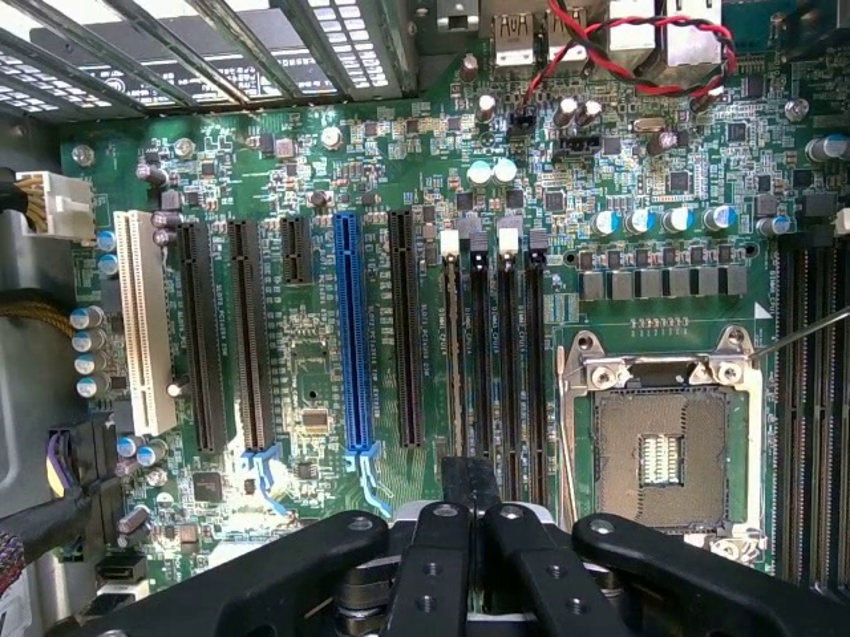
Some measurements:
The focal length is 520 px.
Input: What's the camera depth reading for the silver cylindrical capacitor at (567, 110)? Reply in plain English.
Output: 181 millimeters or so.
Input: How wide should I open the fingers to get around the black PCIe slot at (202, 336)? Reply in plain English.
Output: Approximately 12 millimeters.
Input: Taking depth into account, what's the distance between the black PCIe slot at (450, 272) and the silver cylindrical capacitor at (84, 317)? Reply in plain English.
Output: Just about 143 millimeters.
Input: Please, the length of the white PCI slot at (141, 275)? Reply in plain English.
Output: That's around 84 millimeters.
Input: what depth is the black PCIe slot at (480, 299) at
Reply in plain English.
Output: It's roughly 196 millimeters from the lens.
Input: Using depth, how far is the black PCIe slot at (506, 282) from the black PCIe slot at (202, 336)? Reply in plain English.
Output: They're about 117 millimeters apart.
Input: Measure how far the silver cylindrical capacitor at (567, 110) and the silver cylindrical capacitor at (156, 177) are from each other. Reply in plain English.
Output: approx 153 millimeters
